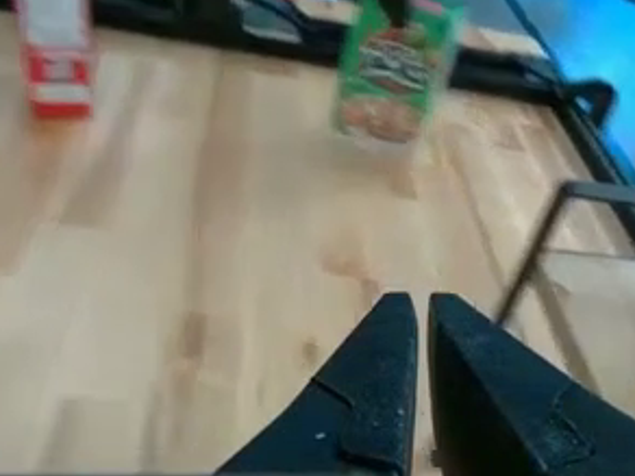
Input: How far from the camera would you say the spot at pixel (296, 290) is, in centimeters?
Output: 45 cm
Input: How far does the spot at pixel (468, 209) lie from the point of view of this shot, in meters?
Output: 0.56 m
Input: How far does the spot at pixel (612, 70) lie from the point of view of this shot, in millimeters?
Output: 3142 mm
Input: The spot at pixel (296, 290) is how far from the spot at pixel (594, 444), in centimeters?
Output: 39 cm
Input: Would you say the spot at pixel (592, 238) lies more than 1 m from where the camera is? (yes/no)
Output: no
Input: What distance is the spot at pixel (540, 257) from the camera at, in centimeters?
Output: 28 cm
